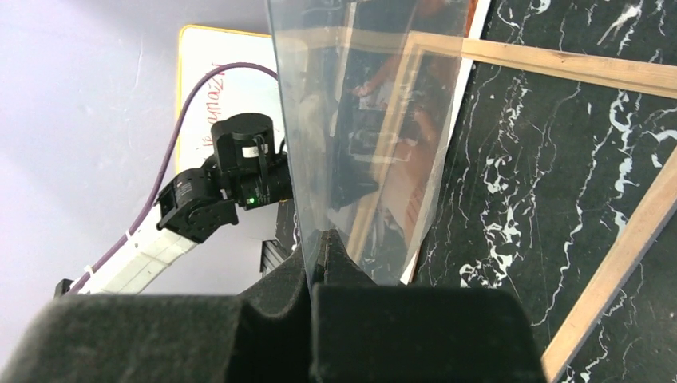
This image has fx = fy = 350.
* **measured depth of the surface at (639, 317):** 28.2 centimetres.
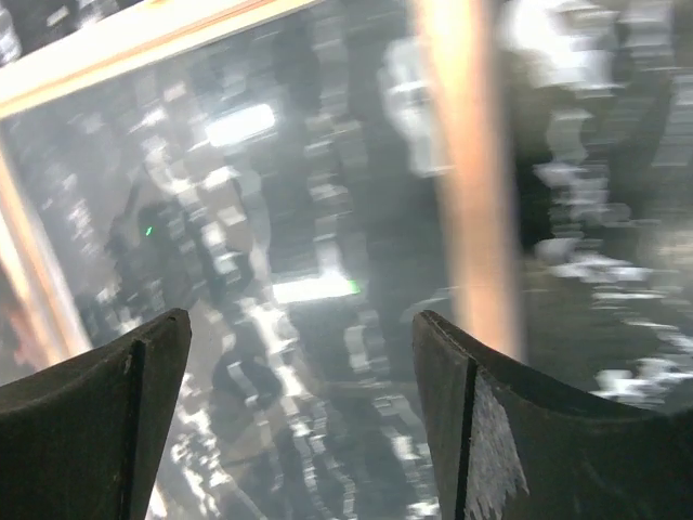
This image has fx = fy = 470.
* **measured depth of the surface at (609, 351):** 18.3 centimetres.
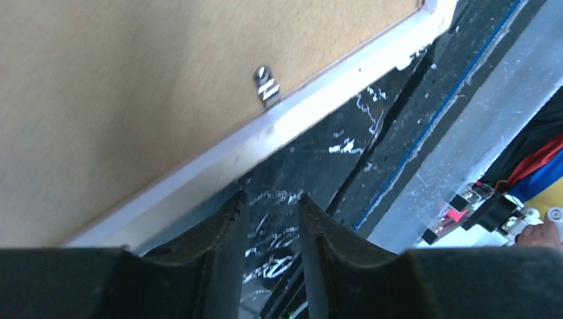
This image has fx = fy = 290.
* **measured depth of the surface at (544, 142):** 75.9 centimetres.
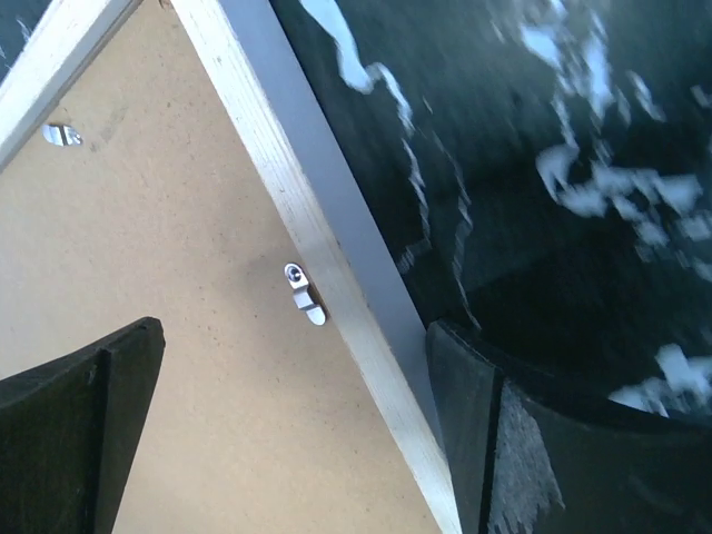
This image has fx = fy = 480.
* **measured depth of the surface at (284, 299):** 17.2 centimetres.
